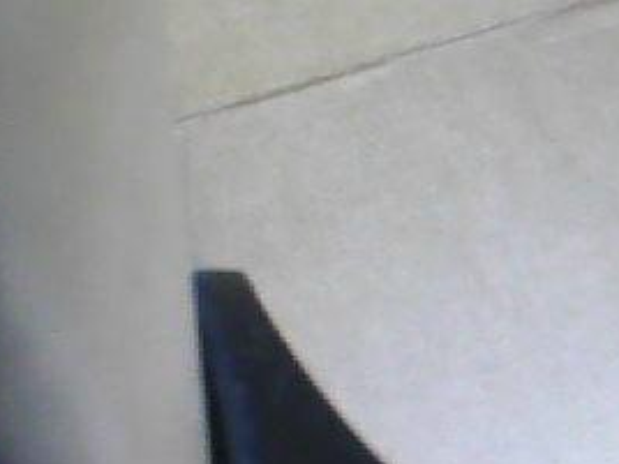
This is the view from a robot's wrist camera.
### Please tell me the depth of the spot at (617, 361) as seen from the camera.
roughly 0.276 m

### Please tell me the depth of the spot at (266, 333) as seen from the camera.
roughly 0.103 m

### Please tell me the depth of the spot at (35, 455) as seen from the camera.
roughly 0.083 m

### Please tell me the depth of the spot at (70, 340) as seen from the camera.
roughly 0.099 m

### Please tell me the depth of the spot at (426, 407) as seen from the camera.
roughly 0.266 m

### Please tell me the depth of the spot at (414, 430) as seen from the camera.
roughly 0.266 m

